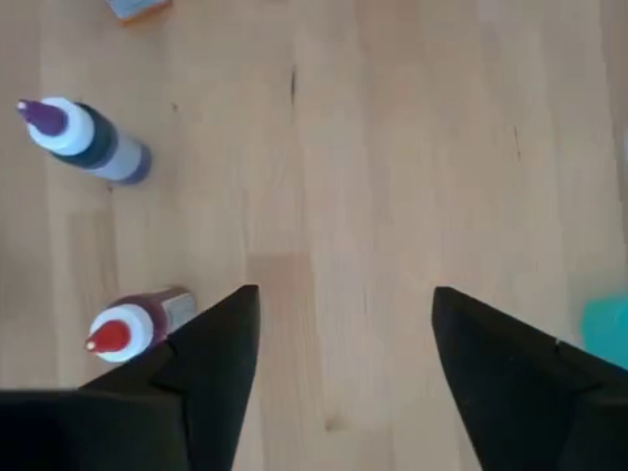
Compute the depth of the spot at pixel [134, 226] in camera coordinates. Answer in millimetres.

That's 306 millimetres.

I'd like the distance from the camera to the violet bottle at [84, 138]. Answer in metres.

0.22 metres from the camera.

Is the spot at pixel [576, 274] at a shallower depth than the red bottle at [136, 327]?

No

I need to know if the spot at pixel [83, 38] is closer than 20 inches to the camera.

Yes

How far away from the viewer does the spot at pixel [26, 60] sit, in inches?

Looks like 12 inches.

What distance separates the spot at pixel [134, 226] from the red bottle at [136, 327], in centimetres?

That's roughly 12 centimetres.

